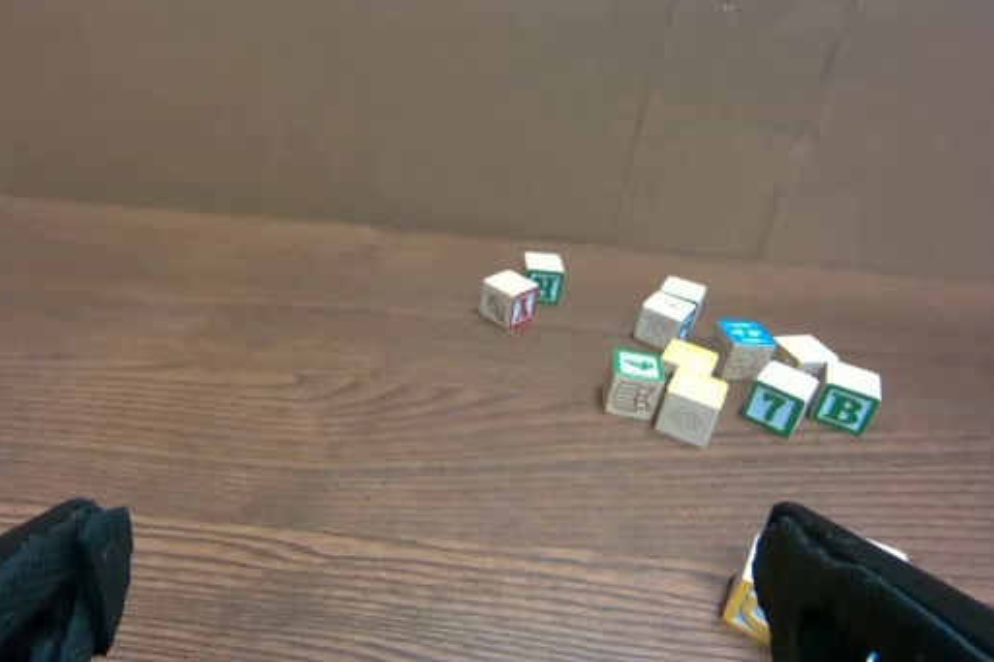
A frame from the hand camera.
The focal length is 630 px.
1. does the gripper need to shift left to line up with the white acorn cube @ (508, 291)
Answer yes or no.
No.
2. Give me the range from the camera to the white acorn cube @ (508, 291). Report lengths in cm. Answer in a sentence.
The camera sees the white acorn cube @ (508, 291) at a depth of 46.0 cm.
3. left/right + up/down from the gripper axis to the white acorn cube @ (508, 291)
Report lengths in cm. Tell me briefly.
Move 6.5 cm to the right and 11.4 cm down.
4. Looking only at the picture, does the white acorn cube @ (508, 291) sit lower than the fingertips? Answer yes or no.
No.
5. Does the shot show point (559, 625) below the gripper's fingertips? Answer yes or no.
Yes.
